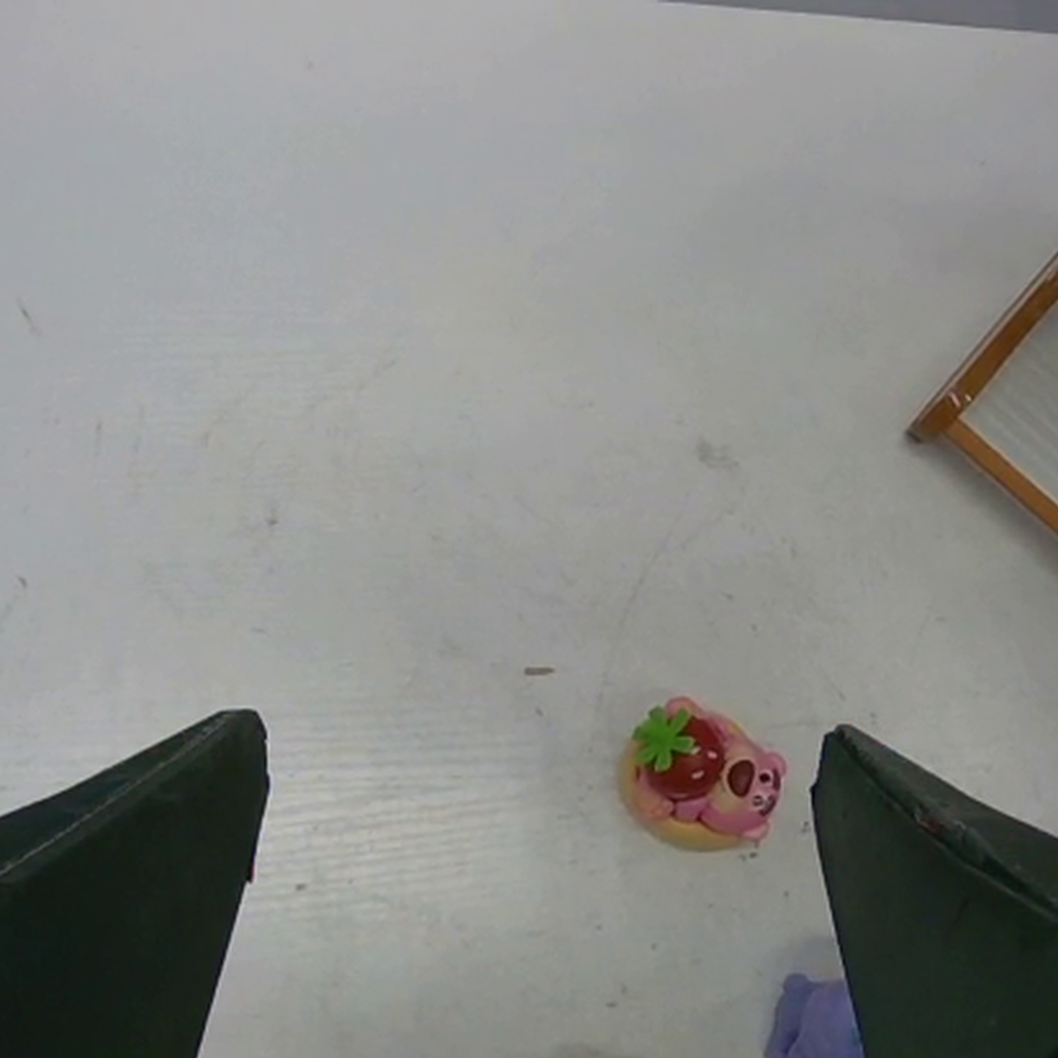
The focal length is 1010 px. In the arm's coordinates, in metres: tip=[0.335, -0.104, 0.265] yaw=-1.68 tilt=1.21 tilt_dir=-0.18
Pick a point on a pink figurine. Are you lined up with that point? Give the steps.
Pink figurine: pixel (697, 781)
Spot straight below the gripper: (433, 875)
Gap right in the image: about 0.088 m
Gap up in the image: about 0.031 m
Image right, in the arm's axes = (cos(yaw), sin(yaw)) = (cos(-1.68), sin(-1.68)) = (-0.109, -0.994)
Image up, in the arm's axes = (-sin(yaw), cos(yaw)) = (0.994, -0.109)
Move = gap right * image right + gap up * image up = 0.088 * (-0.109, -0.994) + 0.031 * (0.994, -0.109) = (0.021, -0.091) m
New position = tip + move = (0.335, -0.104) + (0.021, -0.091) = (0.356, -0.195) m
Distance to move = sqrt(0.021^2 + (-0.091)^2) = 0.093 m
Lined up (within 0.02 m)? 0.093 >= 0.02, so no
